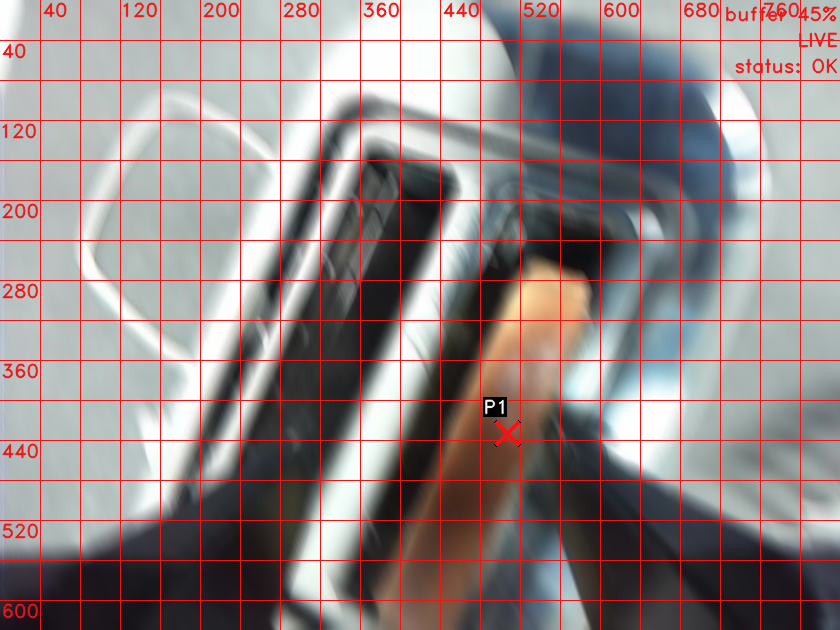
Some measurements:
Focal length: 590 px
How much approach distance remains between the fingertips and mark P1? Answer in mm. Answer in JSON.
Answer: {"estimate_mm": 21}
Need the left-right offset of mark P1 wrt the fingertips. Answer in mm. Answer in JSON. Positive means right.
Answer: {"right_mm": 18}
